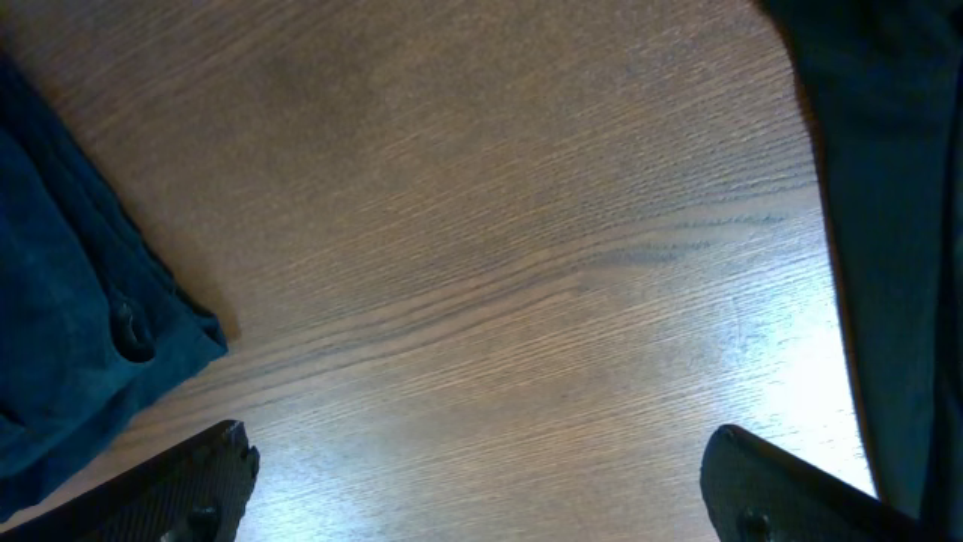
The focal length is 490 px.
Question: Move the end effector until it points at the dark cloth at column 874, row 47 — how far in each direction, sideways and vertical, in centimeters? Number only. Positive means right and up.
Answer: 16.0, 7.1

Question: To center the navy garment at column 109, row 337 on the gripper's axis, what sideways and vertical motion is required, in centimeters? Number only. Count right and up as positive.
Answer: -21.7, -8.4

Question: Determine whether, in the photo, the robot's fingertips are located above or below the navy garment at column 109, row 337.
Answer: below

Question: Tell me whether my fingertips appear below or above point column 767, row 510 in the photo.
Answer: above

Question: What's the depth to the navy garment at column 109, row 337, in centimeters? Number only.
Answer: 28.4

